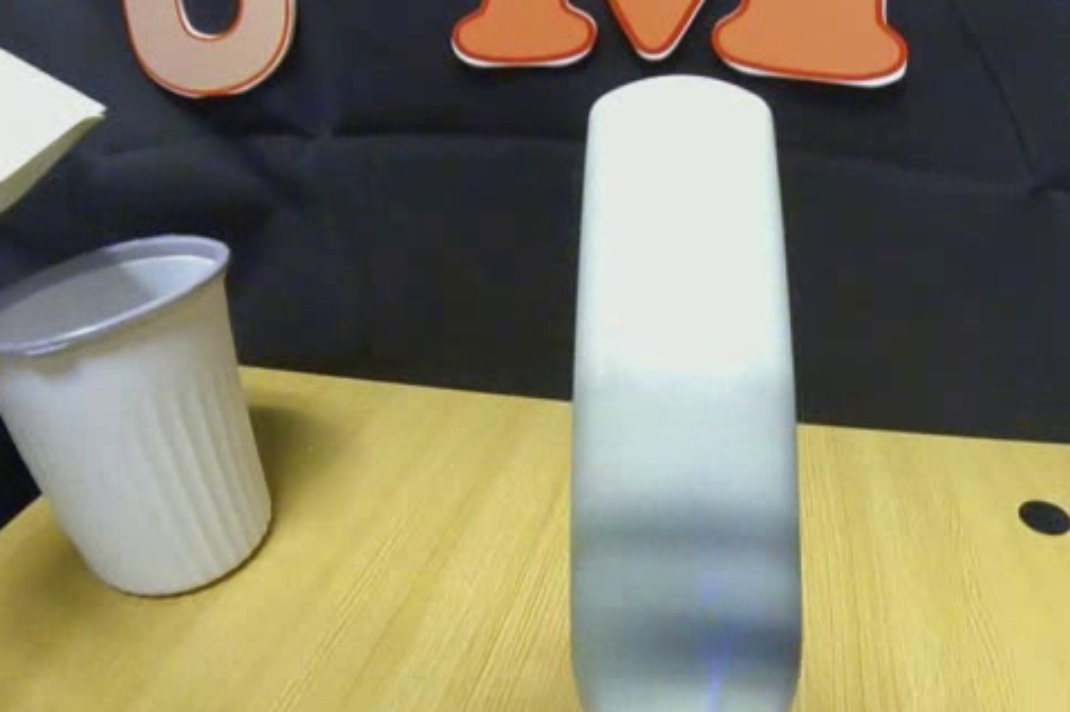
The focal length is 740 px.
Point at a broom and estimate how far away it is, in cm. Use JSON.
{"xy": [681, 419], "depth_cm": 10.5}
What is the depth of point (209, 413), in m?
0.358
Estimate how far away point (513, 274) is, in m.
0.528
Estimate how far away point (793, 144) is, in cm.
43.5
